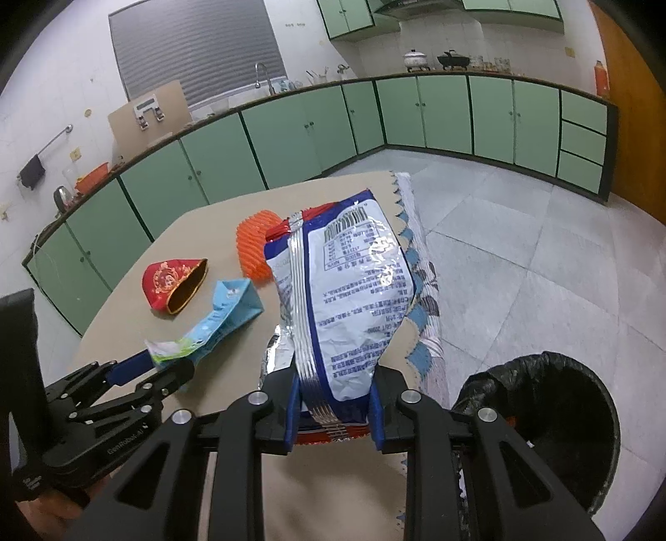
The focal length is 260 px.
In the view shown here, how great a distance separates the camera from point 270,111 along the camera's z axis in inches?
56.47

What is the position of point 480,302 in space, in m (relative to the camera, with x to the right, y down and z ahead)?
(0.508, 0.066, 0.773)

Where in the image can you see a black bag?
[541,429]

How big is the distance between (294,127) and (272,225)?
168.5 cm

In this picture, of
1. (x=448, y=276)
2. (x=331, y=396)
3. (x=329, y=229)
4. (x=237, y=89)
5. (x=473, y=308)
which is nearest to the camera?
(x=331, y=396)

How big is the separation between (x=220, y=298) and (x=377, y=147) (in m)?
2.495

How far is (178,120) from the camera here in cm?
122.7

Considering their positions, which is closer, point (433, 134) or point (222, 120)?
point (222, 120)

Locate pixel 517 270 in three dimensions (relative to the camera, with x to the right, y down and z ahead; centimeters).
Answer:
(73.2, -5.0, 82.2)

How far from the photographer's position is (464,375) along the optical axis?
61.1 cm

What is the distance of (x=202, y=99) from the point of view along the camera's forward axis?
1466 mm

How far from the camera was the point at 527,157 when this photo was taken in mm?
1305

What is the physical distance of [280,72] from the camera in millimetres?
1749

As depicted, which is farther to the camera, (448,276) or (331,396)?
(448,276)

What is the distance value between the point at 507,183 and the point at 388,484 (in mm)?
1874

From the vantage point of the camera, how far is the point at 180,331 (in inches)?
9.78

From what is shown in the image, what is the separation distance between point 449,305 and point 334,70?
2684 mm

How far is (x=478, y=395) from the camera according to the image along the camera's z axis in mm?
309
